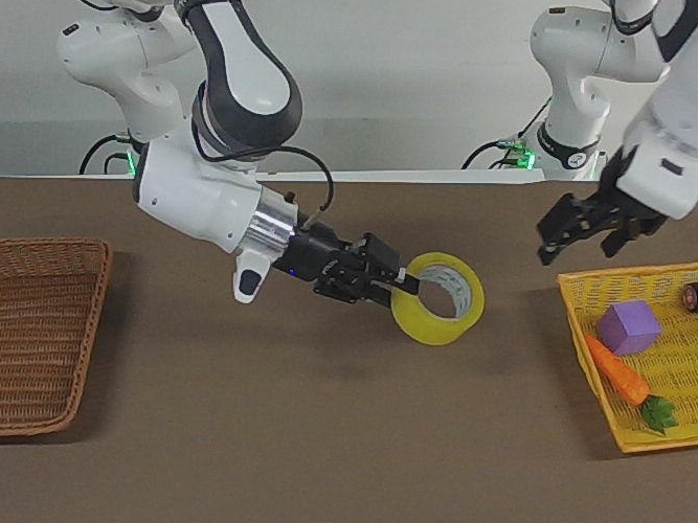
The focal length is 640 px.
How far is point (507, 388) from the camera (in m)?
0.991
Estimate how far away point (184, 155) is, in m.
0.688
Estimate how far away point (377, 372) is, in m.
0.997
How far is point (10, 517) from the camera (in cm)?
86.0
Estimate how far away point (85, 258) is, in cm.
107.3
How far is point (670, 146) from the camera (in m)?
0.567
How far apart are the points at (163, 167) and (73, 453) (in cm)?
47.4
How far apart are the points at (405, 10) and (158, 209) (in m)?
1.180
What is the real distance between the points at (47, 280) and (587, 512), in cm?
91.2
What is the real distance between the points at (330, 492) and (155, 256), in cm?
52.8
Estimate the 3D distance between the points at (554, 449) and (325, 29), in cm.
122.7
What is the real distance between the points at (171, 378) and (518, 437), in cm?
53.1
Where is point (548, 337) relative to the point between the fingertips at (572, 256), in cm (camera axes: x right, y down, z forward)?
5.7, 10.9, 28.8
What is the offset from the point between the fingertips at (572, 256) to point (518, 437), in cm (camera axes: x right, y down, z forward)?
-1.8, 25.1, 18.6
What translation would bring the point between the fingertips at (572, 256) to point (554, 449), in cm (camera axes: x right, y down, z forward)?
3.1, 26.6, 17.7
